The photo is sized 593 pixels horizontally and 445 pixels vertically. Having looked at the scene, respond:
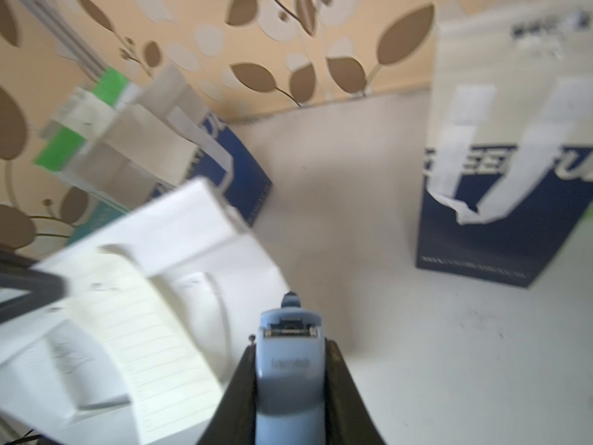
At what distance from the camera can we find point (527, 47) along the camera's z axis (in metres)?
0.157

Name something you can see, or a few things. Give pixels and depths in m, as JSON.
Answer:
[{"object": "light-blue stapler", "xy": [288, 358], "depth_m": 0.074}]

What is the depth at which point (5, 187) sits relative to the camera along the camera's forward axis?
52.1cm

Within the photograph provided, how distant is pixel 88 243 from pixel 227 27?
0.518m

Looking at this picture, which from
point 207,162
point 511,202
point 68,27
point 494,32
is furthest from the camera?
point 68,27

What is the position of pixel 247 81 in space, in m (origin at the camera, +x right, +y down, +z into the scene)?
(-0.119, -0.317, 0.591)

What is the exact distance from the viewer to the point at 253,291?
190 mm

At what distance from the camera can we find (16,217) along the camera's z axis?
53.9 cm

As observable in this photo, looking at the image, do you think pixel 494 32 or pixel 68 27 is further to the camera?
pixel 68 27

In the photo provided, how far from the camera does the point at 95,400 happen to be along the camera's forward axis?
20.6 cm

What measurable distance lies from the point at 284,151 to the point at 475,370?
481 mm

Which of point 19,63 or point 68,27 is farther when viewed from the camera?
point 68,27

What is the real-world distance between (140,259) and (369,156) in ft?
1.422

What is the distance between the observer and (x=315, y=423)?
0.063 meters

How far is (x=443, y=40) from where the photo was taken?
0.173 meters

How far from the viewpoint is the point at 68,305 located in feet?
0.546

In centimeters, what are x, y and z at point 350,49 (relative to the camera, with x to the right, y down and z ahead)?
(10.7, -32.4, 50.0)

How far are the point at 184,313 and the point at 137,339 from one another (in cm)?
3.9
